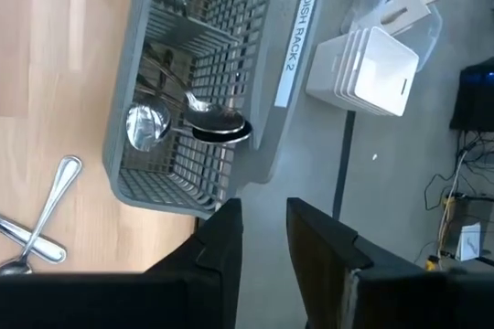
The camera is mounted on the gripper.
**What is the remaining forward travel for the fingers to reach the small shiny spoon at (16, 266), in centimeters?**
15.7 centimetres

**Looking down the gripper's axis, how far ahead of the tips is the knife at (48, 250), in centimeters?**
17.6 centimetres

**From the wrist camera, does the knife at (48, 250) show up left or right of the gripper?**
Left

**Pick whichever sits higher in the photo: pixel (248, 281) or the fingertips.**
The fingertips

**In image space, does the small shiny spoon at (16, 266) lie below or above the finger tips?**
Below

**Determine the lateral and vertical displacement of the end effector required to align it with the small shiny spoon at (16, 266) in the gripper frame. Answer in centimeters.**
23.9 centimetres left / 15.5 centimetres down

